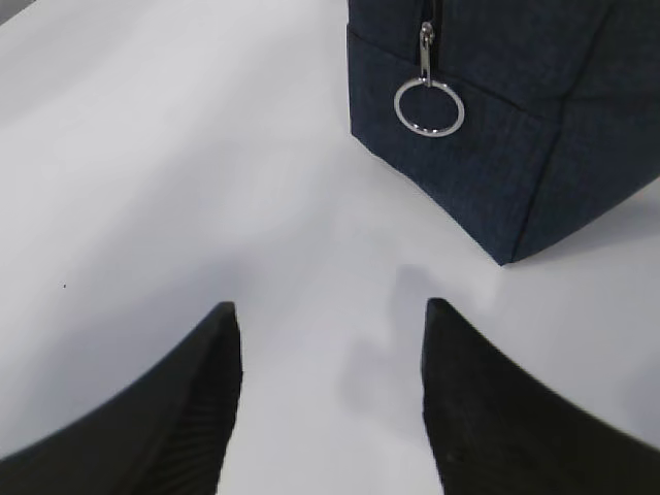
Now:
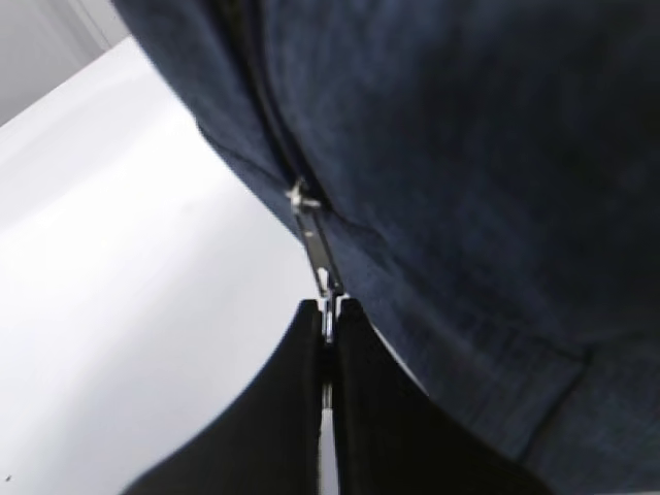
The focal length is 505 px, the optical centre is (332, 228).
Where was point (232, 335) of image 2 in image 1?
[223, 192]
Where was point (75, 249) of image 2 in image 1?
[84, 139]
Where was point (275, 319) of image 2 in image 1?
[253, 181]
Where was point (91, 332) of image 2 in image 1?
[112, 195]
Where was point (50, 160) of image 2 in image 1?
[40, 69]
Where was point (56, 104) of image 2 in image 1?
[32, 20]
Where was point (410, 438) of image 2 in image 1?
on the gripper
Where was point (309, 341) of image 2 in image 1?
on the gripper
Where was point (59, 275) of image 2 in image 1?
[74, 158]
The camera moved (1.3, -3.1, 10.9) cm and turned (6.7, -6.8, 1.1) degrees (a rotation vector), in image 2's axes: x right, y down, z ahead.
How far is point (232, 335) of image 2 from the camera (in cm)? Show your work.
In image 1: (223, 192)
Lens distortion: small
With the camera's turn undone = (223, 192) rotated by (-6.7, 6.8, -1.1) degrees = (285, 253)
Parallax in y = 253 - 335 = -82 px
Pixels from centre = 253 - 228 = 25 px
Depth = (focal length * move down - pixels from centre * move ahead) / parallax = (505 * (-3.1) - 25 * 10.9) / (-82) = (-1565.5 - 272.5) / (-82) = -1838 / (-82) = 22.4 cm
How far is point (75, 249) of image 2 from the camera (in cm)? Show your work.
In image 1: (84, 139)
Lens distortion: small
With the camera's turn undone = (84, 139) rotated by (-6.7, 6.8, -1.1) degrees = (156, 206)
Parallax in x = 156 - 75 = 81 px
Pixels from centre = 156 - 332 = -176 px
Depth = (focal length * move right - pixels from centre * move ahead) / parallax = (505 * 1.3 - (-176) * 10.9) / 81 = (656.5 - (-1918.4)) / 81 = 2574.9 / 81 = 31.8 cm
